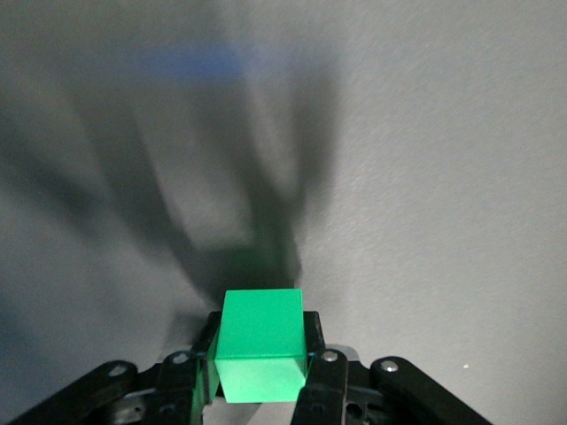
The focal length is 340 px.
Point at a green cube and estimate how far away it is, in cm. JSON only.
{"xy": [260, 362], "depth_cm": 12.6}
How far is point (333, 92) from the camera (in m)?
0.12
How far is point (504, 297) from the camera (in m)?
0.18
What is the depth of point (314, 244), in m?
0.15
